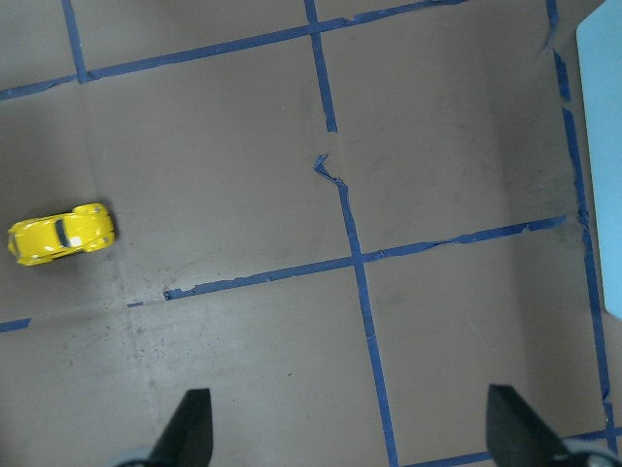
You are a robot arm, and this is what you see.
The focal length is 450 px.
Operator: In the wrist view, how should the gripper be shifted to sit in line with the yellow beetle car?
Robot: 9.4 in to the left, then 1.4 in up
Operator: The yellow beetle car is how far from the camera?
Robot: 17.6 in
